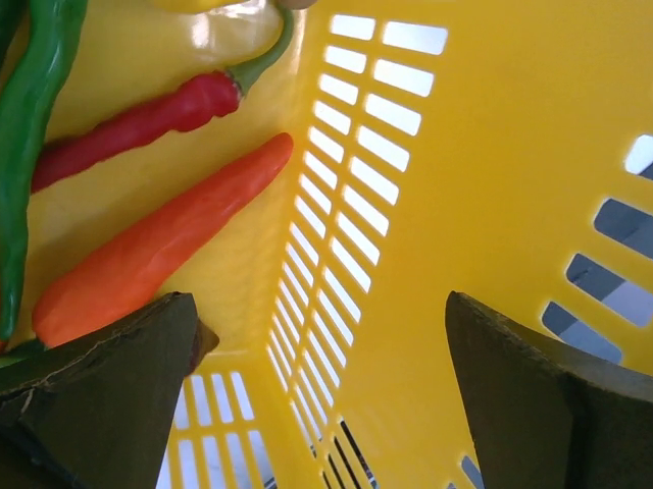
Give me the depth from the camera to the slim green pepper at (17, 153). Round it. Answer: approx. 15 centimeters
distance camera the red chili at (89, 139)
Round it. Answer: approx. 19 centimeters
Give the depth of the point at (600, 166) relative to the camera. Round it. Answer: approx. 10 centimeters
